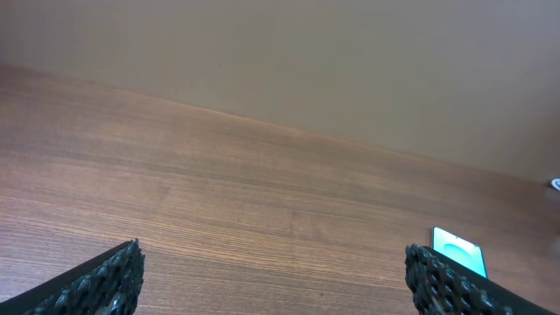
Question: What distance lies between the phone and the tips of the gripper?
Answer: 40 centimeters

